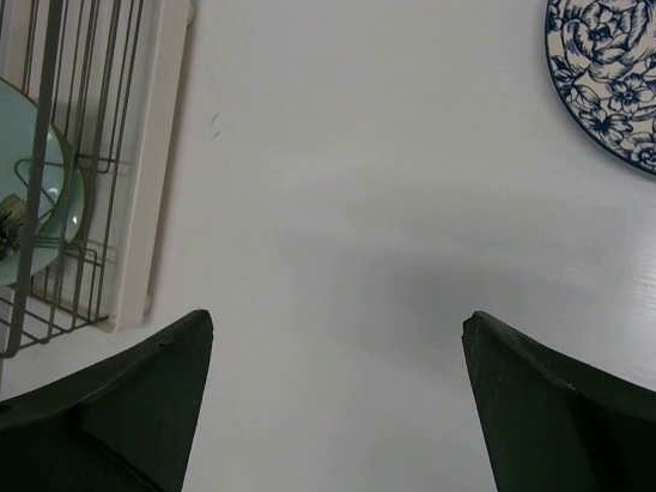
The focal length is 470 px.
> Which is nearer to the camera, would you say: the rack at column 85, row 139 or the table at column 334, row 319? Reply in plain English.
For the rack at column 85, row 139 versus the table at column 334, row 319, closer to the camera is the table.
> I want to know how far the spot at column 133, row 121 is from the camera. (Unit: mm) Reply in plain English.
From where the picture was taken, the spot at column 133, row 121 is about 487 millimetres away.
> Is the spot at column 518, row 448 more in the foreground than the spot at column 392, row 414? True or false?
True.
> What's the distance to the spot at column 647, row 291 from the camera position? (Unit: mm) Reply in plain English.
From the lens, the spot at column 647, row 291 is about 285 millimetres away.
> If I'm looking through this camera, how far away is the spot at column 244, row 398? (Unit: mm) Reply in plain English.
The depth of the spot at column 244, row 398 is 451 millimetres.
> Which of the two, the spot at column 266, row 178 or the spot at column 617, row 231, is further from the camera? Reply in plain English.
From the camera's viewpoint, the farther of the spot at column 266, row 178 and the spot at column 617, row 231 is the spot at column 266, row 178.
